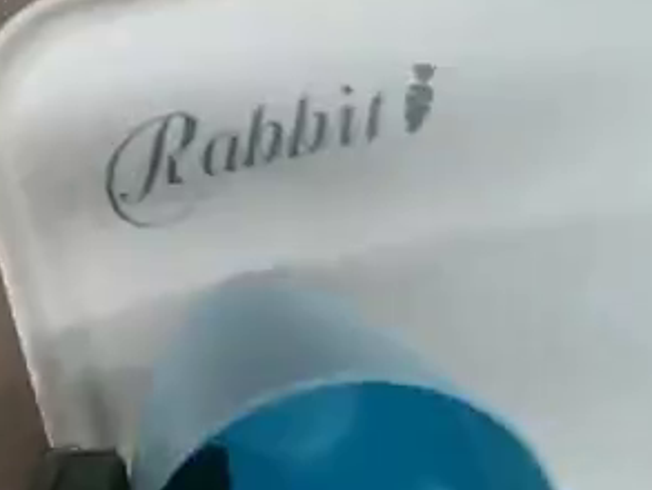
A string stretched from pixel (210, 94) to pixel (188, 72) would measure 0.8 cm.
Seen from the camera, pixel (76, 10) lies at a depth of 20.6 cm.
The distance between the lens and pixel (21, 397) is 22.7 cm.
The actual distance between pixel (479, 324) and pixel (21, 397) is close to 12.5 cm.
In the real scene, pixel (537, 408) and pixel (297, 94) are separated by 10.7 cm, point to point.
The scene depth at pixel (188, 72) is 21.3 cm.
Relative to the camera, pixel (210, 94) sits at a depth of 21.5 cm.
The camera sees pixel (297, 94) at a depth of 21.8 cm.
